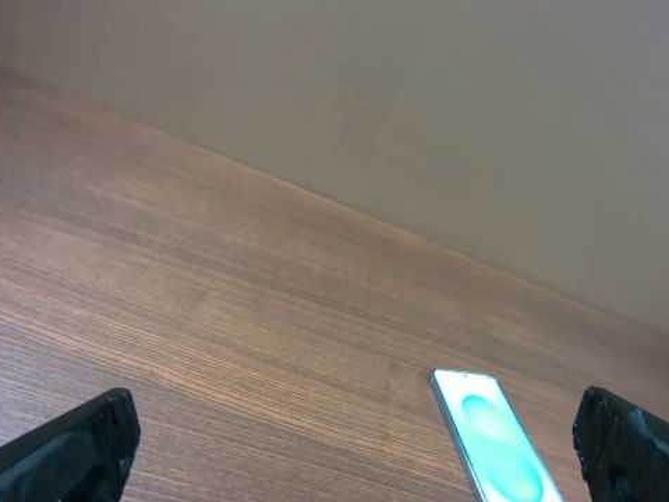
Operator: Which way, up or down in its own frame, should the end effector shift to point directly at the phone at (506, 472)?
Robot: down
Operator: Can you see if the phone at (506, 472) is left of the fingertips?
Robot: no
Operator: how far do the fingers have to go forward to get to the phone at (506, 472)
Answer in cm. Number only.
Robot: 15.6
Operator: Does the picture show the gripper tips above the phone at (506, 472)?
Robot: yes
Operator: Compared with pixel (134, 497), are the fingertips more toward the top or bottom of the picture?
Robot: top
